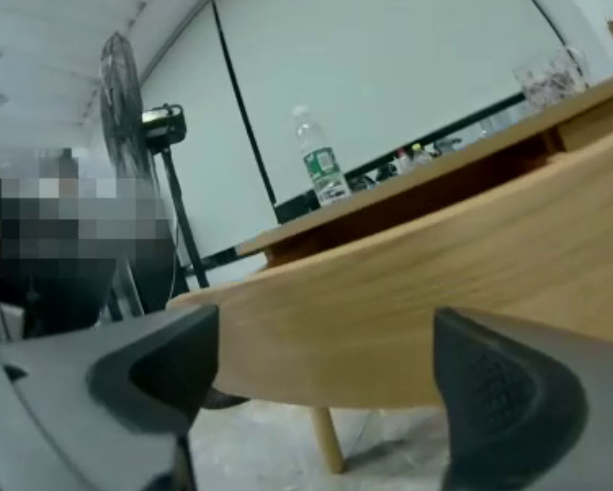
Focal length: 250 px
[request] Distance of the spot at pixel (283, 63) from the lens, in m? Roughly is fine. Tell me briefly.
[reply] The spot at pixel (283, 63) sits about 1.2 m away.
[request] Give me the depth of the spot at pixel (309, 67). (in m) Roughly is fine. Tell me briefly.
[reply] Its depth is about 1.2 m.
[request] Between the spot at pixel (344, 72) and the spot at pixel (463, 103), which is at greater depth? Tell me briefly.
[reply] That would be the spot at pixel (344, 72).
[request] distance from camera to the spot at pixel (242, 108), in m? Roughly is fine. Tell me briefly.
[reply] Somewhere near 1.4 m.
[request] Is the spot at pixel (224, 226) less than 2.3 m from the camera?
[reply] Yep.
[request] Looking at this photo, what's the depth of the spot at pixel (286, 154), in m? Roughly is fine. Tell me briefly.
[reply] Approximately 1.4 m.
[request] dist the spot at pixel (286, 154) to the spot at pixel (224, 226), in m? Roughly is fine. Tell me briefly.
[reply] About 0.7 m.
